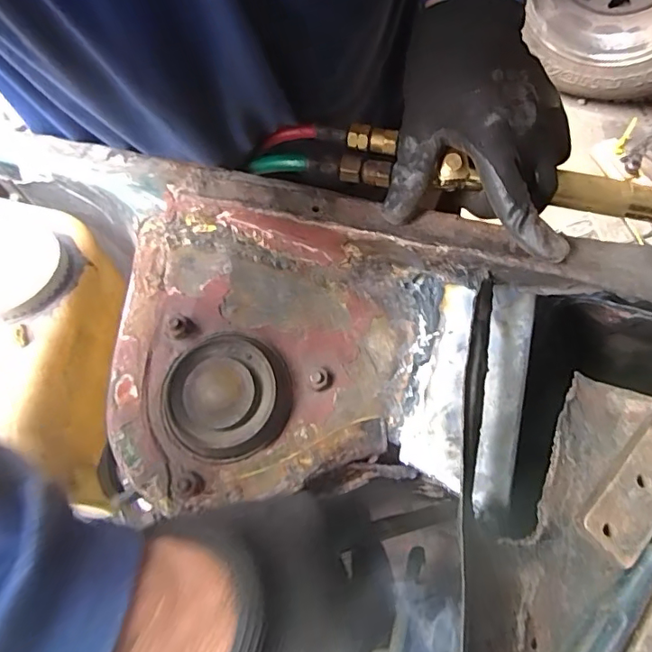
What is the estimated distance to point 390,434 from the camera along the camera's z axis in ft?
1.159

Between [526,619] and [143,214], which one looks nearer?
[526,619]

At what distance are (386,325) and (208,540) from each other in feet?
0.581

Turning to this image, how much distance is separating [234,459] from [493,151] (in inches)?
9.60

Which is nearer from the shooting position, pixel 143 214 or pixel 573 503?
pixel 573 503

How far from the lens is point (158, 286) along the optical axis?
14.84 inches

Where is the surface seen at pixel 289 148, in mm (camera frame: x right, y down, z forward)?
(-26, -140, 402)

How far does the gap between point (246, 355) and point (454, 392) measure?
0.138 m

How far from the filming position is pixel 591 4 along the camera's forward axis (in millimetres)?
1265

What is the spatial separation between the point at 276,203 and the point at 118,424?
0.171 m

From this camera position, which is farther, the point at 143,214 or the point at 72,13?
the point at 143,214

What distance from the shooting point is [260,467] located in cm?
34.1

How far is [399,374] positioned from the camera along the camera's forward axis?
0.356m

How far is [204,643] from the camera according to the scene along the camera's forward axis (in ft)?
0.742

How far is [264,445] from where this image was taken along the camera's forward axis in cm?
34.5

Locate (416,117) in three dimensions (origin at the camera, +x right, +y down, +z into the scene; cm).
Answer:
(6.0, -13.8, 32.8)

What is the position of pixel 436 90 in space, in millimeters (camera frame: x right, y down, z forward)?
(71, -152, 316)

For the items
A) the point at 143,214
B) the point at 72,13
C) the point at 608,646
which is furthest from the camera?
the point at 143,214

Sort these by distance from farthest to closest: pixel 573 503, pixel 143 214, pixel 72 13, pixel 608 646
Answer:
pixel 143 214 > pixel 573 503 > pixel 608 646 > pixel 72 13

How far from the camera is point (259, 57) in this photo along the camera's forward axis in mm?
278

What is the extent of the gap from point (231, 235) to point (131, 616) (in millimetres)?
239

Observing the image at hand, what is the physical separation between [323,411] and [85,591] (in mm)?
167

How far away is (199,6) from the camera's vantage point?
0.235 m
